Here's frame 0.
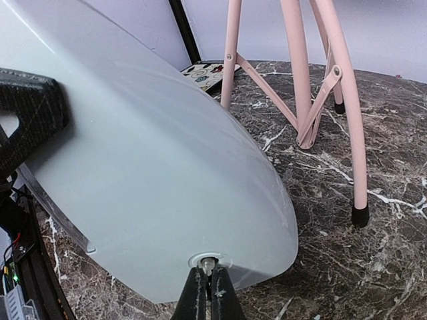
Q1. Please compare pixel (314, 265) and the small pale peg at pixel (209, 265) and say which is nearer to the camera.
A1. the small pale peg at pixel (209, 265)

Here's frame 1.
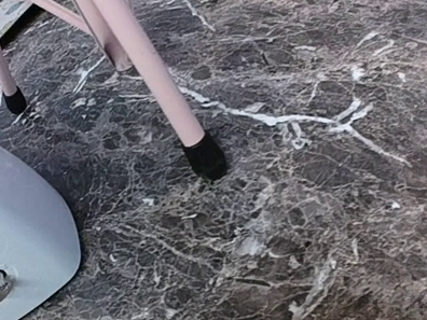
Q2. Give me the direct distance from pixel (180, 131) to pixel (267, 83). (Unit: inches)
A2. roughly 3.4 inches

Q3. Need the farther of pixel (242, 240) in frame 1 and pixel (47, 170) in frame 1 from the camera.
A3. pixel (47, 170) in frame 1

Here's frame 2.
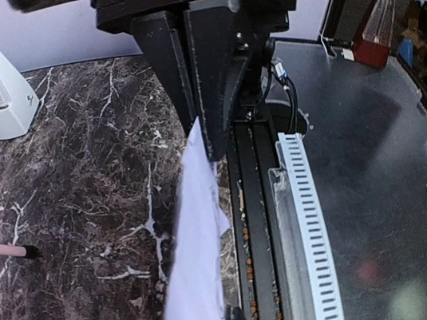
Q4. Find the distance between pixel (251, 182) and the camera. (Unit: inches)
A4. roughly 15.6 inches

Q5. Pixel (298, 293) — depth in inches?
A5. roughly 11.7 inches

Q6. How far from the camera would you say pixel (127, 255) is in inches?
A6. roughly 12.8 inches

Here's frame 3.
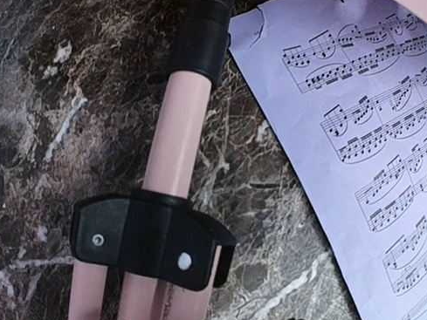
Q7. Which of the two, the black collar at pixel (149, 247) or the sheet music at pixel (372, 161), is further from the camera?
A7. the sheet music

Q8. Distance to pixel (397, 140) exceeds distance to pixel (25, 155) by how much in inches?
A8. roughly 0.9 inches

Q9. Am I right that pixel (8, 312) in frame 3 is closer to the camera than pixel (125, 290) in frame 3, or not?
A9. no

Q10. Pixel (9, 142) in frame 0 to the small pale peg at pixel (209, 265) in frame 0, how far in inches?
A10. roughly 3.7 inches

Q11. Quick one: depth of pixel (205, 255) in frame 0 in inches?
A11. roughly 3.8 inches

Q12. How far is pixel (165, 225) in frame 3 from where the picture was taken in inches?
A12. roughly 3.9 inches

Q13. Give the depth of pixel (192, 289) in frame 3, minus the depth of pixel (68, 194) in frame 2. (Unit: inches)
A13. -11.2 inches

